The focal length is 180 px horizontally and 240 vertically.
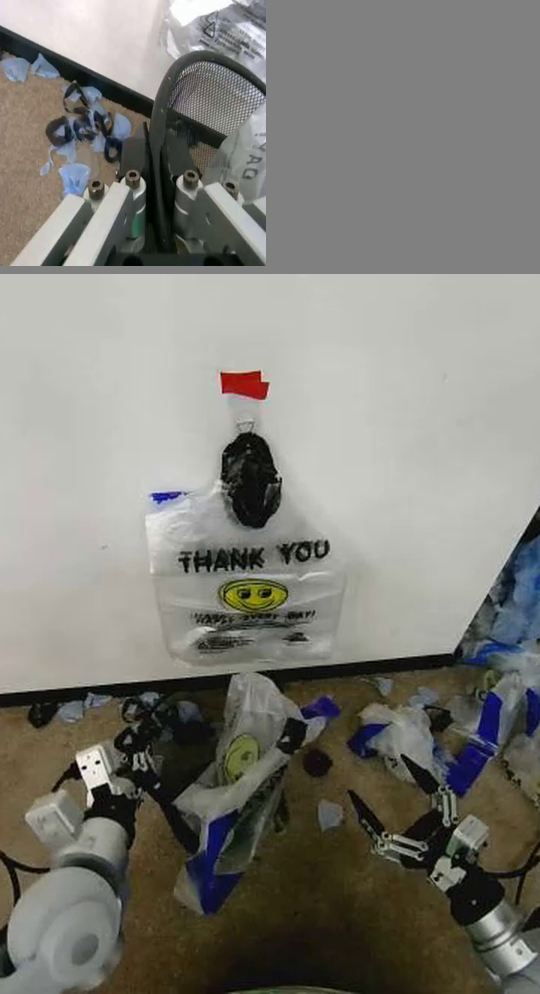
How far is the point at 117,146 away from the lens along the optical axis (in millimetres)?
435

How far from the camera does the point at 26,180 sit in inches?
13.49

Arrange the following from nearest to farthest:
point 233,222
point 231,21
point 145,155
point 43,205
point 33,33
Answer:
point 233,222, point 145,155, point 231,21, point 43,205, point 33,33

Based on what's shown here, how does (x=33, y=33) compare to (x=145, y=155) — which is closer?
(x=145, y=155)

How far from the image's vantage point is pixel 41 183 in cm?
35.0

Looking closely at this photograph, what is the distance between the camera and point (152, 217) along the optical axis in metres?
0.10

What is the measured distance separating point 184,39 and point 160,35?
38 mm

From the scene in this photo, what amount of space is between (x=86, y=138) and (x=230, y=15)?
0.33 m

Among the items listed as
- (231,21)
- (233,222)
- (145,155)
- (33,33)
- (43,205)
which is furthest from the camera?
(33,33)

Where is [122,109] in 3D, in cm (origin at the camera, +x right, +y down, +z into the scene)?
(-2.9, -4.7, 48.6)

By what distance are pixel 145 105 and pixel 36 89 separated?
0.27 m

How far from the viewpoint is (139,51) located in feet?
1.30

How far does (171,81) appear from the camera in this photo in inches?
5.63

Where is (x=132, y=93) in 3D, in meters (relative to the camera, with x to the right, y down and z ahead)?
(0.000, -0.076, 0.468)

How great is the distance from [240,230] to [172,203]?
40mm

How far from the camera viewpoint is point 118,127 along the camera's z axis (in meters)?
0.45

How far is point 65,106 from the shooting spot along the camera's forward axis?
424 millimetres

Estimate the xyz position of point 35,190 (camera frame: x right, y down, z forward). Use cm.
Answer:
(-18.5, 8.2, 34.2)

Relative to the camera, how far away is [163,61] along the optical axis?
0.40 meters

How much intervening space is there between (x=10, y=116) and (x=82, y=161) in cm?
16.5

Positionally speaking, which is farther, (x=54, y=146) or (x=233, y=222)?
(x=54, y=146)

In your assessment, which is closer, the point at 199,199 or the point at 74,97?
the point at 199,199

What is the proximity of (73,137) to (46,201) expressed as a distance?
0.379ft
